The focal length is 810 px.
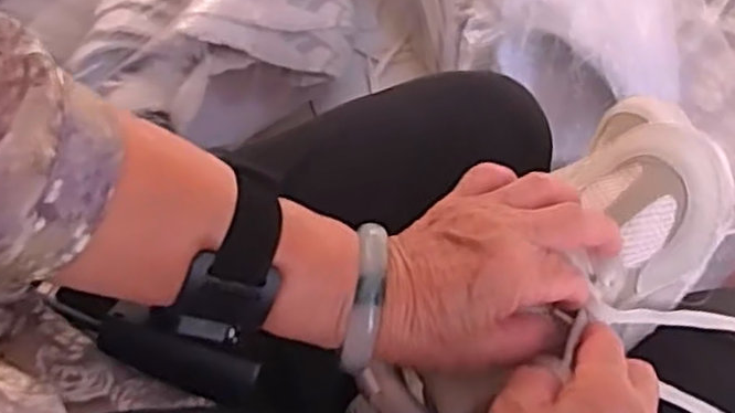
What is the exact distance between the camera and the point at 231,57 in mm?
791

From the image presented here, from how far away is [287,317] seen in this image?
0.340m

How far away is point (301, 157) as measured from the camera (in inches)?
17.02

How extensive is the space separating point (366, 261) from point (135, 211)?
100mm

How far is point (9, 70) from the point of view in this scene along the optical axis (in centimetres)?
28.2

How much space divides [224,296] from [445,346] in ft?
0.320

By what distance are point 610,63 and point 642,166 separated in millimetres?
307

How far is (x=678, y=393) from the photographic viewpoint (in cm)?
39.4

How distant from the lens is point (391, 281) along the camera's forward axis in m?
0.353

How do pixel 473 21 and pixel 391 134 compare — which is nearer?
pixel 391 134

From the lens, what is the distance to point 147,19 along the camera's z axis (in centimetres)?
80.2

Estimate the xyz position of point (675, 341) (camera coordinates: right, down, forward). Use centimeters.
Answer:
(16.4, 7.1, 42.2)

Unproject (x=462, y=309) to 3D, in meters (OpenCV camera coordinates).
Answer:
(0.042, 0.044, 0.350)

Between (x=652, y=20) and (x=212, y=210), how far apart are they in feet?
1.855

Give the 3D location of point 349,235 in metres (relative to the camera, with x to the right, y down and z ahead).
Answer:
(-0.007, 0.012, 0.359)

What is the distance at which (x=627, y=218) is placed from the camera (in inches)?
15.89

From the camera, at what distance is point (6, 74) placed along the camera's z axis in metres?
0.281

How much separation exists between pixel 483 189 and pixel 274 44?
0.468 m

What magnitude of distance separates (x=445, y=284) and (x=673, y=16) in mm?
553
